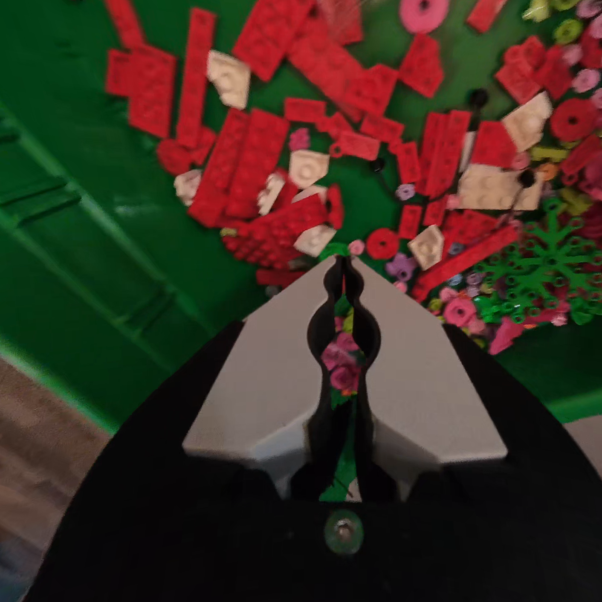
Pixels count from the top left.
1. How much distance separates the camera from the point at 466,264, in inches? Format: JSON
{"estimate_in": 6.1}
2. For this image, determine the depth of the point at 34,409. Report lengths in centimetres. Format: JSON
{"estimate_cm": 177.3}
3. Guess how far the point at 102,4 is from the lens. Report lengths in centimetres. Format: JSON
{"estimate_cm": 13.8}
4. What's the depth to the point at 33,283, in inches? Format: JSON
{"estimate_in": 4.4}
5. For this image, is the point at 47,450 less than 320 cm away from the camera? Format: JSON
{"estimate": true}
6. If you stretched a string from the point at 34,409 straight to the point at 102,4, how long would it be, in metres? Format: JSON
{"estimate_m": 2.086}
